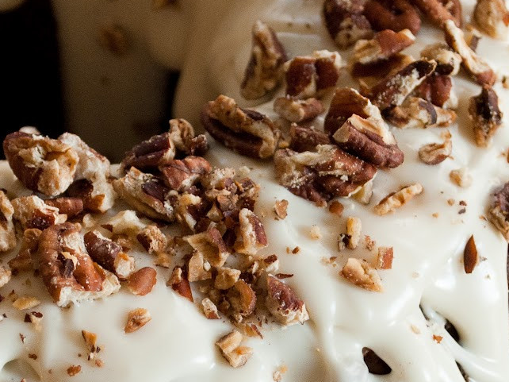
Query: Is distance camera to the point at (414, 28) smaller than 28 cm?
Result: no
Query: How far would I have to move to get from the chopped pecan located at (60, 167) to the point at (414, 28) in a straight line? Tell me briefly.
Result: 7.7 cm
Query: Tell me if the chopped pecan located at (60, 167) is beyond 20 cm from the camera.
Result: yes
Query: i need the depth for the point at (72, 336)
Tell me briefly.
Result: Depth: 36.1 cm.
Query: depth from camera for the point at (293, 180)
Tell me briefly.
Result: I'd say 38.5 cm.
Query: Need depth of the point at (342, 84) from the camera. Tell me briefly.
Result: The point at (342, 84) sits about 41.0 cm away.
